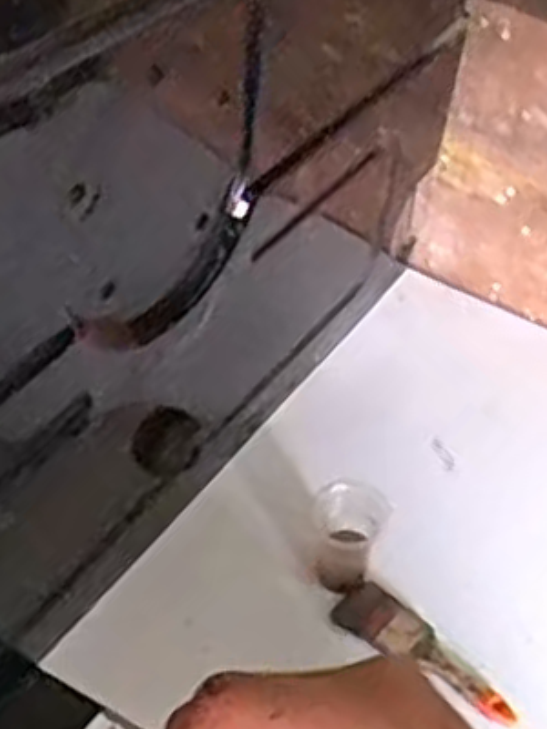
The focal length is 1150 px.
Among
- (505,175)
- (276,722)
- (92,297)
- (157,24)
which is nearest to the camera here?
(276,722)

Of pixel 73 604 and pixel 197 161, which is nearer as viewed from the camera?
pixel 197 161

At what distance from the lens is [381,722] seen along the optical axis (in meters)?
0.27

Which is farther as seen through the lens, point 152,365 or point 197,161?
point 152,365

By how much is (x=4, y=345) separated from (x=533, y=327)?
605 millimetres

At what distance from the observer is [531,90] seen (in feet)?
3.66

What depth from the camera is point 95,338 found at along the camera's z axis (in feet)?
3.08

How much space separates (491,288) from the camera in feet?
4.21

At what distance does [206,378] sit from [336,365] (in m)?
0.22

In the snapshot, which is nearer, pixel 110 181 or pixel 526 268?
pixel 110 181

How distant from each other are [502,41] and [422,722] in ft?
3.07

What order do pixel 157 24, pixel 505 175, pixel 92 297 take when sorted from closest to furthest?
1. pixel 157 24
2. pixel 92 297
3. pixel 505 175

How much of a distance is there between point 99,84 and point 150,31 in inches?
2.08

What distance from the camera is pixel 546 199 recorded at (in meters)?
1.18

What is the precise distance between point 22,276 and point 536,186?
21.52 inches

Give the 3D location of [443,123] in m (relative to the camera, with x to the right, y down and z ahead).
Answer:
(0.180, -0.256, 1.203)

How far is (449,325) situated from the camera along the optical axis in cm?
127.9

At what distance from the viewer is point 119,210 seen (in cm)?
88.5

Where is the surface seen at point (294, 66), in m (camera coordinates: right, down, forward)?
(0.022, -0.314, 1.209)

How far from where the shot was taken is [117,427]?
0.97 meters

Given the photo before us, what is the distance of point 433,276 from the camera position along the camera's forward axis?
130.5 cm

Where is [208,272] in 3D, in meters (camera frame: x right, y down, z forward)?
(-0.049, -0.072, 0.904)

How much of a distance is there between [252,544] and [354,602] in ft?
0.39
